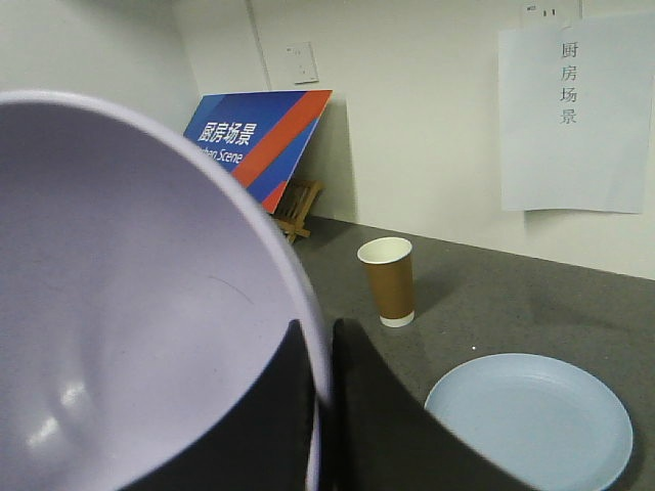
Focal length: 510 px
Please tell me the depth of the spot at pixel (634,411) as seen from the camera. 58.4 centimetres
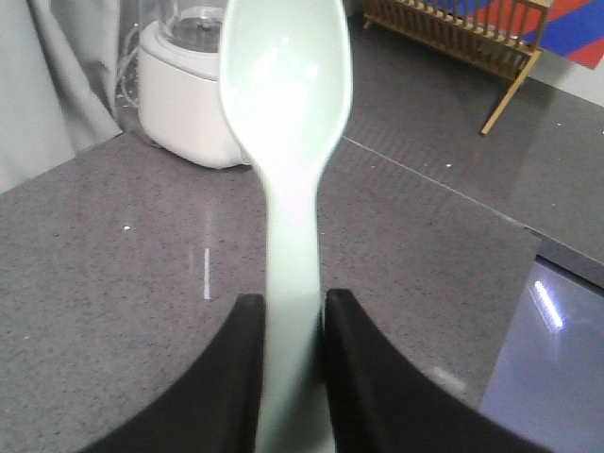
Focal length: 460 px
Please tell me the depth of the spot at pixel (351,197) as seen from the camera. 72.7 centimetres
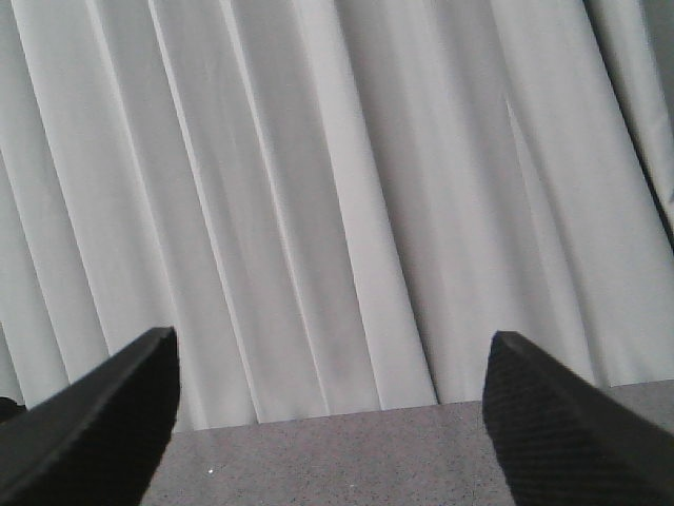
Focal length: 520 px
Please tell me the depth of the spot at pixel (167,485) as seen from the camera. 81.2 centimetres
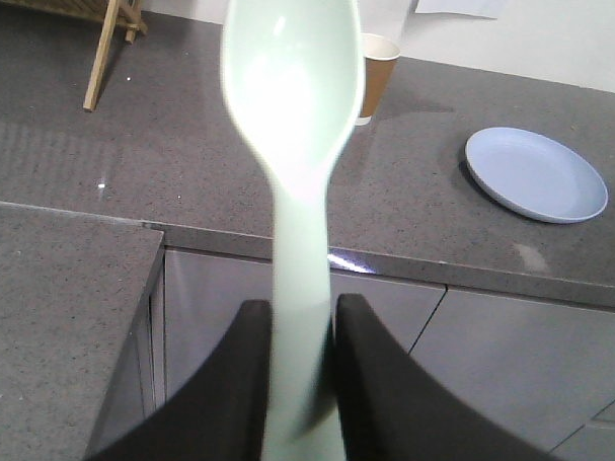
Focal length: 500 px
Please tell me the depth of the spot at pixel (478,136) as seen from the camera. 84.4 centimetres
